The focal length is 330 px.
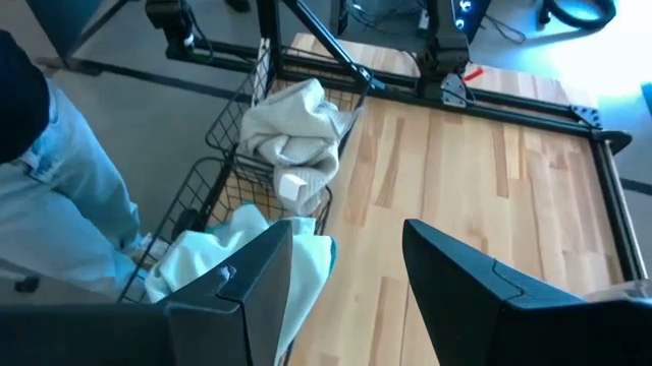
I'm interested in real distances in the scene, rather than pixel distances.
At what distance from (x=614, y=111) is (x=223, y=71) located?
243.0 cm

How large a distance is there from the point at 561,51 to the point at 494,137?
2.162 m

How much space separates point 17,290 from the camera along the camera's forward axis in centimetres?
126.5

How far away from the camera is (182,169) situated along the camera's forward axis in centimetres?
167.3

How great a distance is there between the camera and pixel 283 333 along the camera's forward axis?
38.5cm

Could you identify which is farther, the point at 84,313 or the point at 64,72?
the point at 64,72

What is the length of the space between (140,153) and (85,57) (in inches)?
38.22

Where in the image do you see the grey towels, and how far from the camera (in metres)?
(296, 126), 0.531 metres

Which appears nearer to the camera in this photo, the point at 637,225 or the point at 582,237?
the point at 582,237

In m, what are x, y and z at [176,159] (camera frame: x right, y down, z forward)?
(-0.767, -0.117, 1.708)

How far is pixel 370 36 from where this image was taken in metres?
1.856

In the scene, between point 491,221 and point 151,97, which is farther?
point 151,97

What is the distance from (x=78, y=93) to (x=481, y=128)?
7.263 ft

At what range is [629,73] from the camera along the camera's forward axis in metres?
2.196

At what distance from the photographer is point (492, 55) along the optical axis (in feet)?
7.289

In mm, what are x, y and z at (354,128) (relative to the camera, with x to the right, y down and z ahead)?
(63, -117, 730)

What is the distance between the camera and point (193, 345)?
38 mm

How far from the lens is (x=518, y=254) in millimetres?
582
